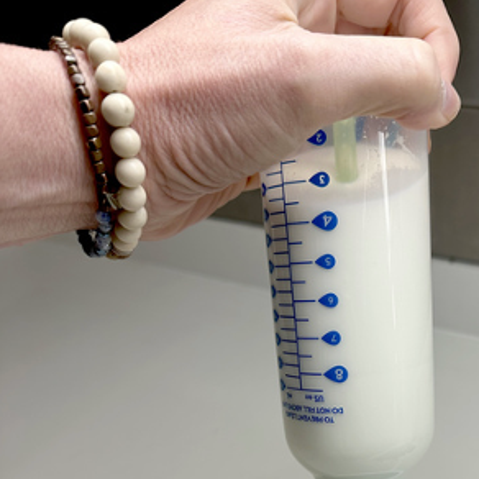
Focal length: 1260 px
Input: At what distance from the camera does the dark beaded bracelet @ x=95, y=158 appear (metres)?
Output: ~0.397 m
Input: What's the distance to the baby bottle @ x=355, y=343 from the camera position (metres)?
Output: ~0.422 m
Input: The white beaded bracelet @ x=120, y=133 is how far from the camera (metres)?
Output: ~0.393 m
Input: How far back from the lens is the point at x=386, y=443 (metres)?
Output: ~0.429 m
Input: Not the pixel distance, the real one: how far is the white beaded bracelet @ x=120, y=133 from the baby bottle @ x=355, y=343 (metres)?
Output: ~0.102 m
